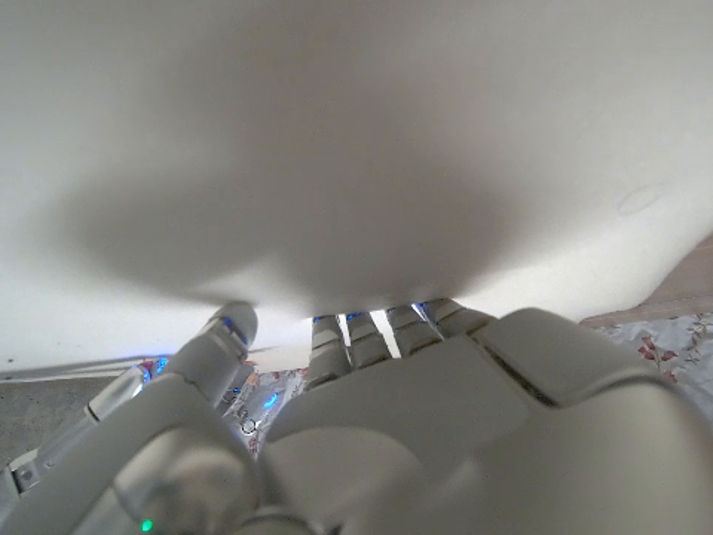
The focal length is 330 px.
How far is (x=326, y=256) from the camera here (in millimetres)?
90

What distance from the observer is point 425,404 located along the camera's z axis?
6.3 centimetres

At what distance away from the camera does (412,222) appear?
0.08 metres

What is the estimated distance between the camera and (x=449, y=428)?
0.06 meters

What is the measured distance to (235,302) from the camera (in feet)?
0.38

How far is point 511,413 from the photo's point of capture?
57 mm

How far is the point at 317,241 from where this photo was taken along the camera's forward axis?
83mm
